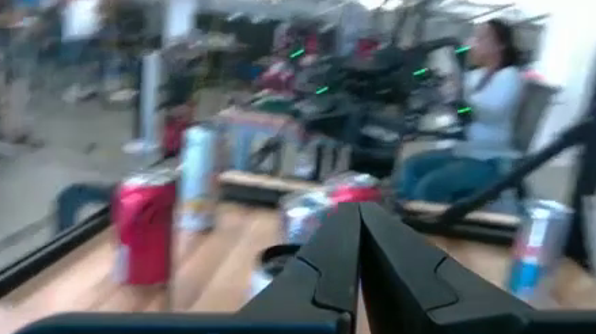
Question: From this photo, how wide is the can at (143, 202)? Measure in mm. A rough figure will do.
Answer: 61 mm

Question: Estimate the physical length of the can at (143, 202) from the picture. Measure in mm. A rough figure will do.
Answer: 123 mm

Question: Distance of the can at (143, 202) from the lens? Measure in mm. A rough figure will do.
Answer: 459 mm

